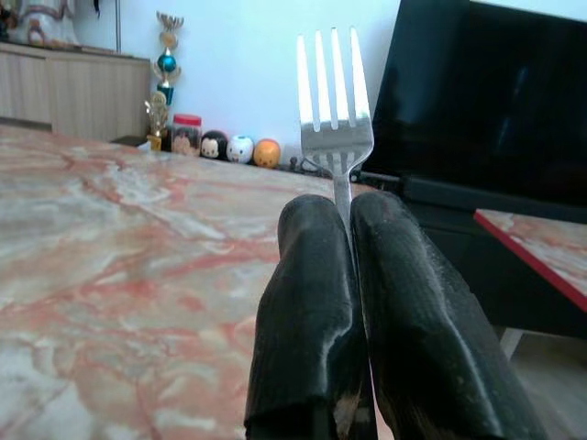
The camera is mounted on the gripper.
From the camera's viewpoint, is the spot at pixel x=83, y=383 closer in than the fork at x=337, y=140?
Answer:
no
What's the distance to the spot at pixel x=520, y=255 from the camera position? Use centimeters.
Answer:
About 63.6 cm from the camera.
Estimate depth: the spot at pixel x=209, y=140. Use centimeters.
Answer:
141.0 cm, roughly.
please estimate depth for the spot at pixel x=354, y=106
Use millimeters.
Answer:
About 125 mm.
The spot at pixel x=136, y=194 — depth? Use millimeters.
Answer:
Close to 563 mm.
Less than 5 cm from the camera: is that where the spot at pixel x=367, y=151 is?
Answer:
no
